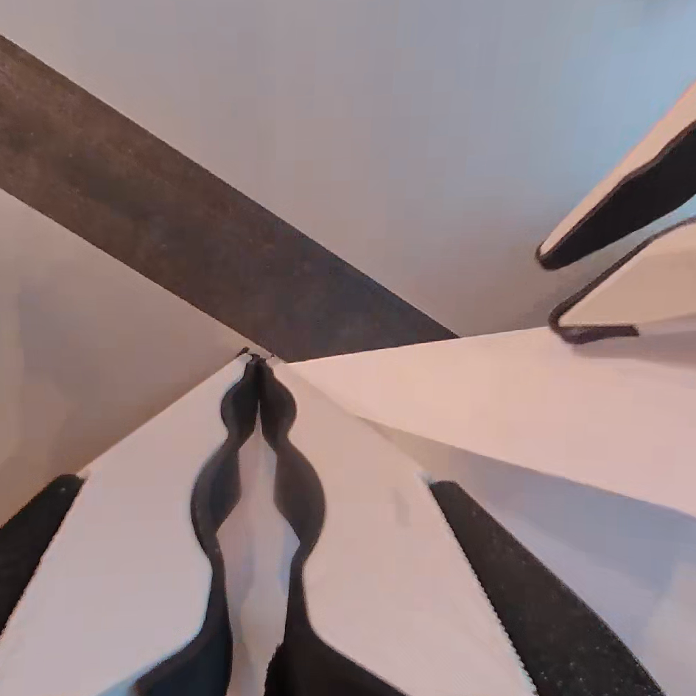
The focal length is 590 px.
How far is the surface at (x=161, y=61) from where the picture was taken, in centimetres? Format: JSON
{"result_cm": 16.5}

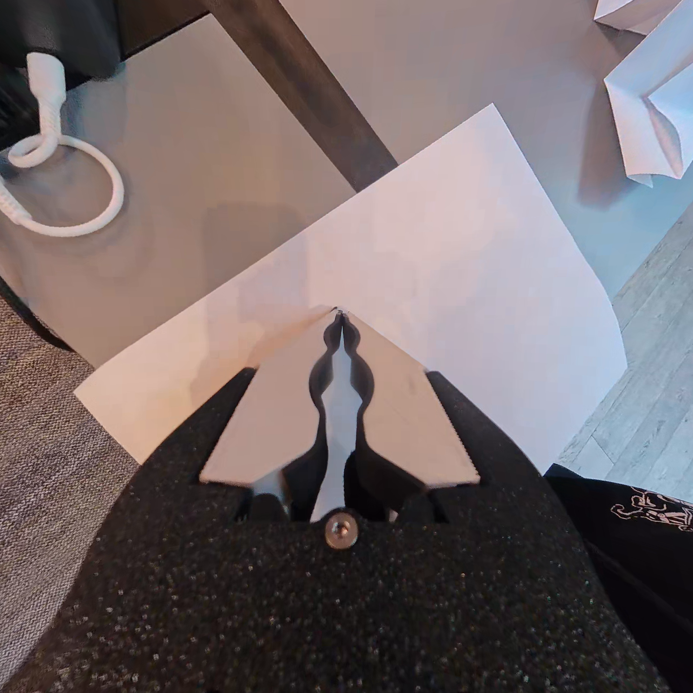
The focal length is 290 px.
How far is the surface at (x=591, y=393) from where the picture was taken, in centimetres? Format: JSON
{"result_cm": 19.7}

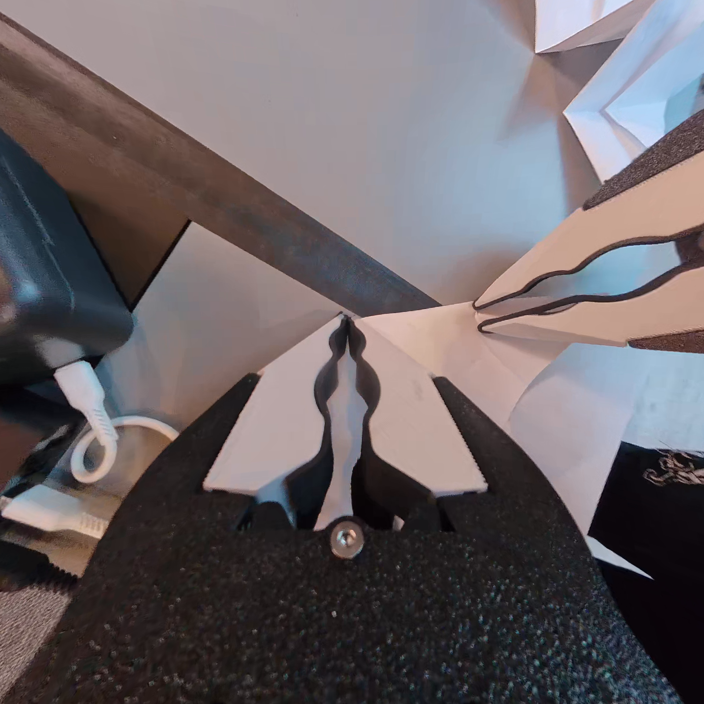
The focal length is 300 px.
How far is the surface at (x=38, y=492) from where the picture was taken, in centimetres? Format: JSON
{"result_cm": 10.3}

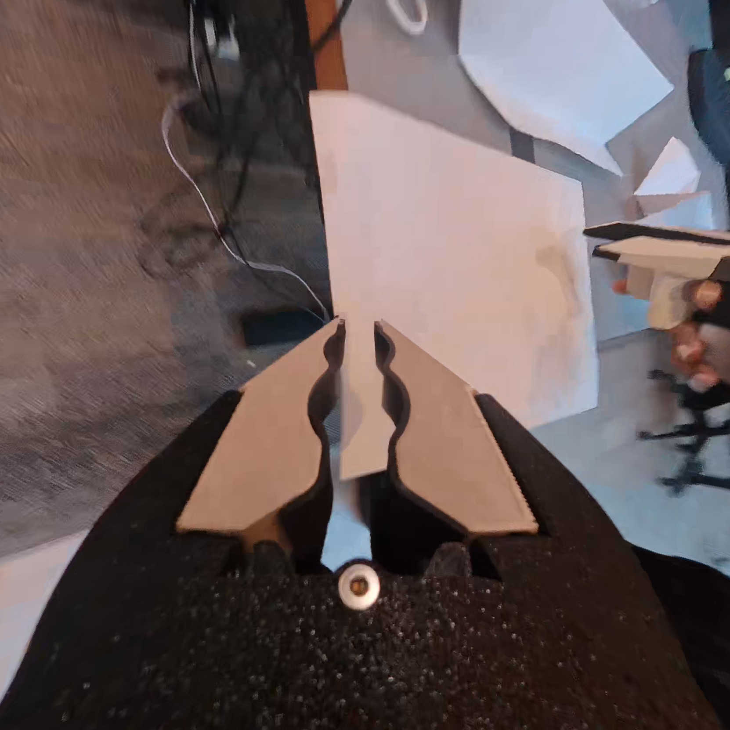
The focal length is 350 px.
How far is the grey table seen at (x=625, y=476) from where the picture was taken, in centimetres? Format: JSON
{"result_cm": 188.2}

